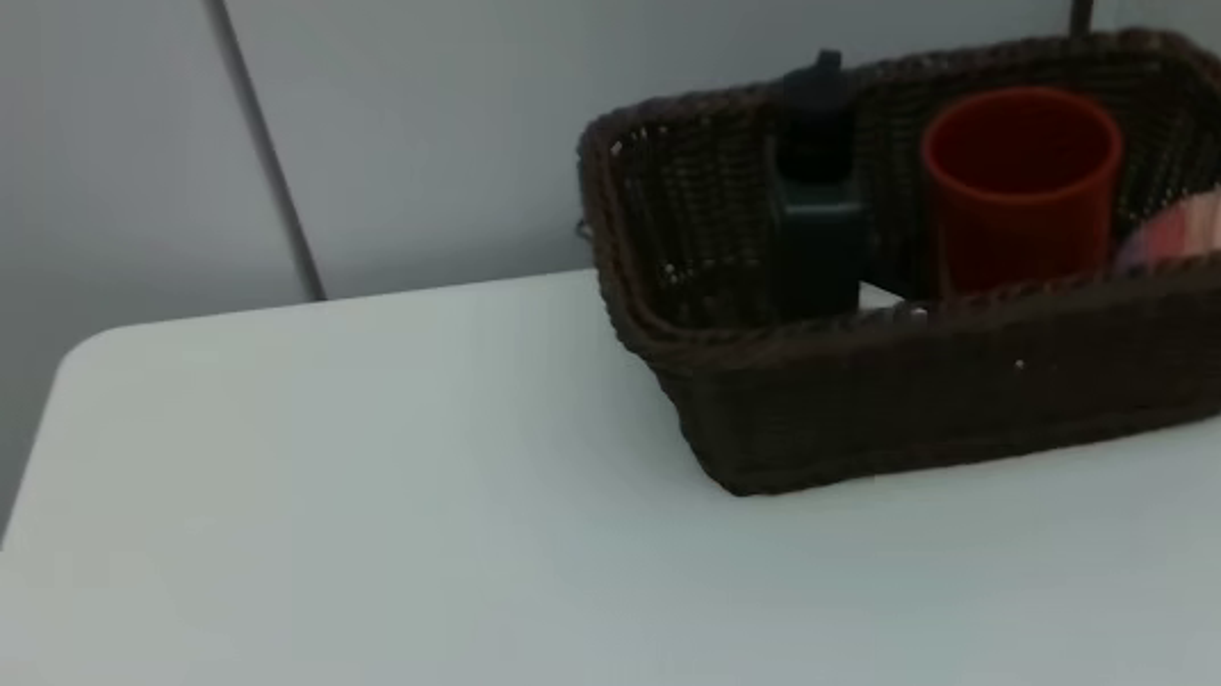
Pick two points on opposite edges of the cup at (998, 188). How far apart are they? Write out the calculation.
Real span ≈ 7.6 cm
Opposite edges: (932, 200), (1116, 169)
Apparent span = √((1116 - 932)² + (200 - 169)²) = 187 px
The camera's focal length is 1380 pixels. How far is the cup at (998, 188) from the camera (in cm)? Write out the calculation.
Distance from the camera = focal length · real span / apparent span = 1380 · 7.6 / 187 = 56.1 cm
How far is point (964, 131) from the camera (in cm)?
60.6
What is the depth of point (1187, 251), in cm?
58.1
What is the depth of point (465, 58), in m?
0.641
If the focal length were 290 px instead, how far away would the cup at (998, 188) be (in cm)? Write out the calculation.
Distance from the camera = focal length · real span / apparent span = 290 · 7.6 / 187 = 11.8 cm
